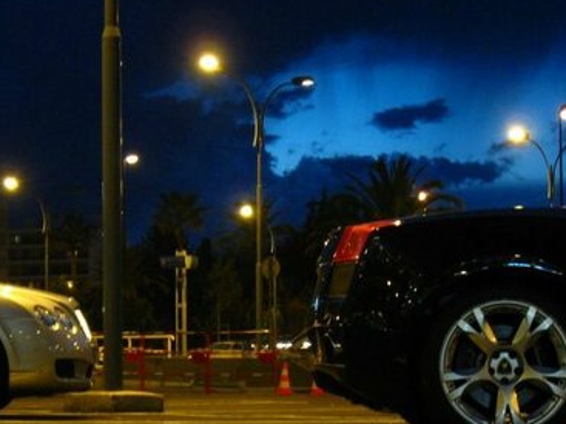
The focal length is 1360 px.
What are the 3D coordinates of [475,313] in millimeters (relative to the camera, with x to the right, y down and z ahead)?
(935, 494, 6610)

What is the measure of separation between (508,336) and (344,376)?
0.84 metres

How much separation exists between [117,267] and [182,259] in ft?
72.2

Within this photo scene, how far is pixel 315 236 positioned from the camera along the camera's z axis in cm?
7076

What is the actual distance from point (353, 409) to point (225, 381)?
15293 mm

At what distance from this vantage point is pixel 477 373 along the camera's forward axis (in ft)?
21.6

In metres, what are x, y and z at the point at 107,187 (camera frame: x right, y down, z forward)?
(-1.64, -0.23, 12.63)

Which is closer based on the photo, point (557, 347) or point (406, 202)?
point (557, 347)

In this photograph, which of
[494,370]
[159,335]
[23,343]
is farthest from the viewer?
[159,335]

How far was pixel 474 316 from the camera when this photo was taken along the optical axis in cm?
661

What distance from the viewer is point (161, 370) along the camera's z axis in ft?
97.1

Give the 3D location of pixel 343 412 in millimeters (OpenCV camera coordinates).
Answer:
(544, 1815, 12278)

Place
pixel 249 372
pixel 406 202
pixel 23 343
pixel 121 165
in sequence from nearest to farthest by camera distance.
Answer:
pixel 23 343 < pixel 121 165 < pixel 249 372 < pixel 406 202

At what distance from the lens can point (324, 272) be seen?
24.3ft

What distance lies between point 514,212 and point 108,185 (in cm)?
641

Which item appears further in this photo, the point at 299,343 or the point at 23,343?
the point at 23,343

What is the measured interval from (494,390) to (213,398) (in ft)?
42.7

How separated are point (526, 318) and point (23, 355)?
4364mm

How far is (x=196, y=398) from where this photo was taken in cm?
1931

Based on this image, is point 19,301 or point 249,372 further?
point 249,372

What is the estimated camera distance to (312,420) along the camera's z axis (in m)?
9.49

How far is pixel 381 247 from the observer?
271 inches

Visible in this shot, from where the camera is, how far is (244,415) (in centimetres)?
1068
